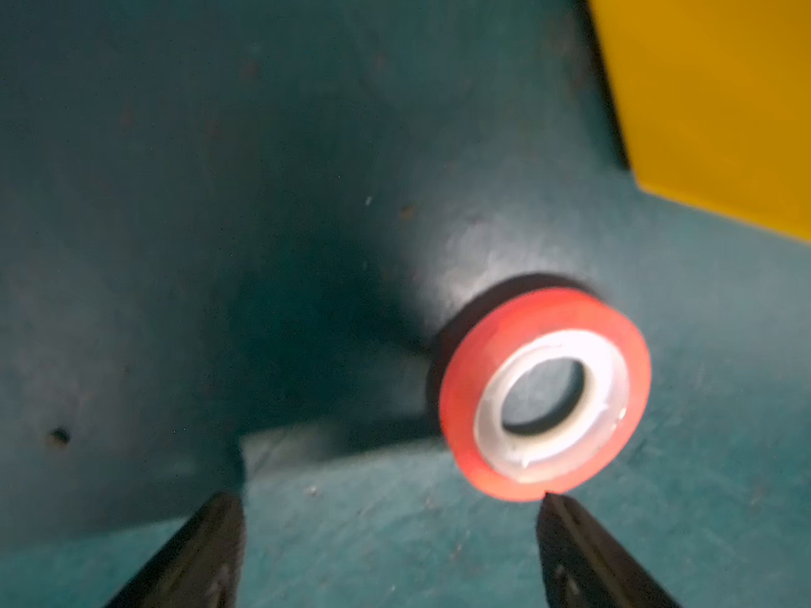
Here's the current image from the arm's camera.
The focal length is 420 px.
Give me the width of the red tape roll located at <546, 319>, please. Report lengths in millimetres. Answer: 50
